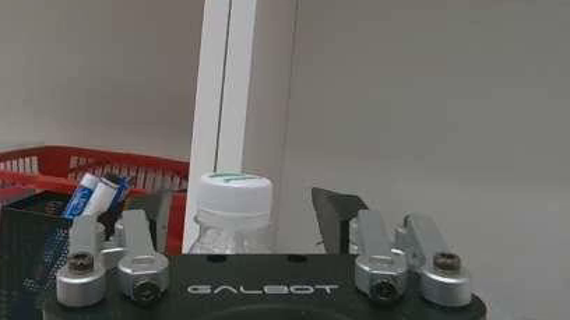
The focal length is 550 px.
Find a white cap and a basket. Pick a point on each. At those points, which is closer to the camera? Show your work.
White cap: at (234, 199), depth: about 22.4 cm
Basket: at (7, 178), depth: about 49.4 cm
Depths: 22.4 < 49.4
Closer to the camera: white cap
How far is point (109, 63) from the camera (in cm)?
67.0
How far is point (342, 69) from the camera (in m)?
0.61
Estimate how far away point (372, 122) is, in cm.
59.9
